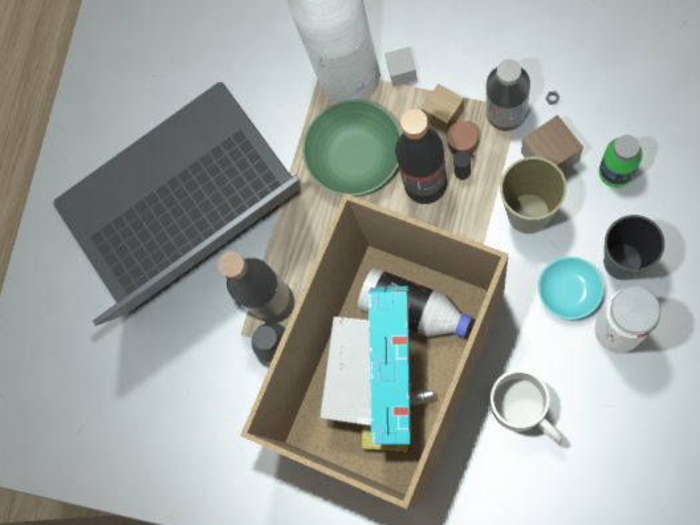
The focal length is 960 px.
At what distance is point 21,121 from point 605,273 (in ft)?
5.707

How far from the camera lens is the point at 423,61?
54.17 inches

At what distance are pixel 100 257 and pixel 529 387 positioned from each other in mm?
619

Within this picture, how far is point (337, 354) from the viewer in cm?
120.0

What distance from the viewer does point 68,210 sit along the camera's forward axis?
138.2 cm

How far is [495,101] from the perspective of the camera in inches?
49.11

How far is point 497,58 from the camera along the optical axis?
1.362 meters

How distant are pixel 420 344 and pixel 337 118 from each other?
33.6 cm

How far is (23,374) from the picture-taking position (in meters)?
1.349

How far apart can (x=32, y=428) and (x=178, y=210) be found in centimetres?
36.5

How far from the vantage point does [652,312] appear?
1.104m

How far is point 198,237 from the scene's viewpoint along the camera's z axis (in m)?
1.345

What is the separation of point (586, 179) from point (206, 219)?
0.525 meters

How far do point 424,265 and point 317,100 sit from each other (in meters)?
0.292

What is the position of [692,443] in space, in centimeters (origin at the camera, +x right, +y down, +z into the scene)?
(43.0, 22.7, 121.0)

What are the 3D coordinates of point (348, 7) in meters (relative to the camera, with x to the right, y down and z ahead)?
(-0.002, -0.300, 1.140)

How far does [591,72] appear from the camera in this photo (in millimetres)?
1339

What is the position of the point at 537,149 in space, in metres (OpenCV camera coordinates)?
(0.245, -0.148, 1.266)
